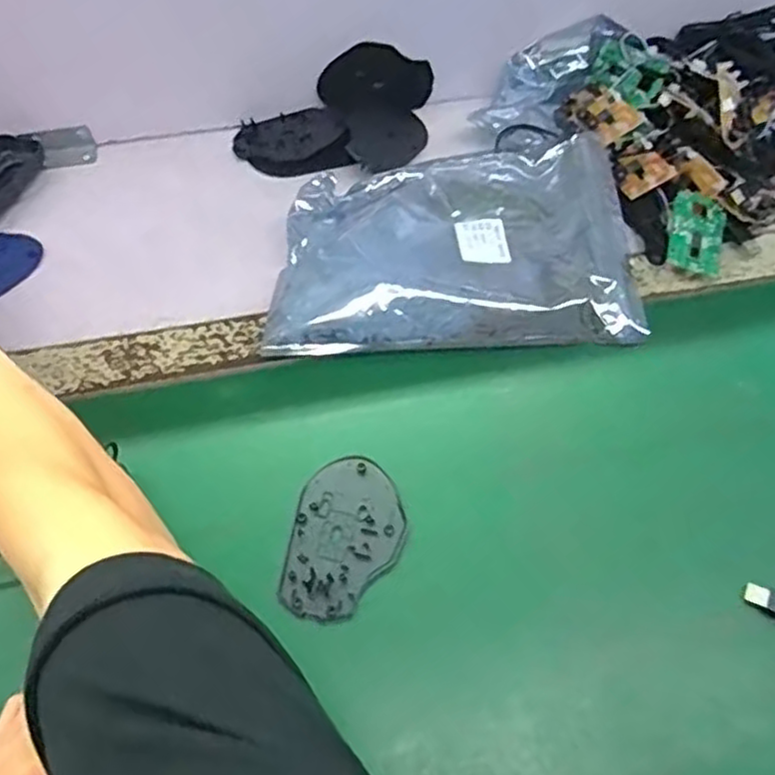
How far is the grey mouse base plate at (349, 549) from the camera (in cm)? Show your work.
Edge pixels: (367, 458), (327, 622)
Real size: about 11.2 cm
Apparent size = sqrt((367 - 327)^2 + (622 - 458)^2) = 169 px
Focal length: about 700 px
Distance = focal length * real size / apparent size = 700 * 11.2 / 169 = 46.4 cm
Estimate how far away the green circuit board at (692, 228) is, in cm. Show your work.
Edge pixels: (696, 192), (696, 275)
Real size: about 7.0 cm
Apparent size = 275 - 192 = 83 px
Distance = focal length * real size / apparent size = 700 * 7.0 / 83 = 59.0 cm
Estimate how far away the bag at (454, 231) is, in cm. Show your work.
Edge pixels: (260, 348), (650, 331)
Real size: about 31.9 cm
Apparent size = sqrt((650 - 260)^2 + (348 - 331)^2) = 390 px
Distance = focal length * real size / apparent size = 700 * 31.9 / 390 = 57.3 cm
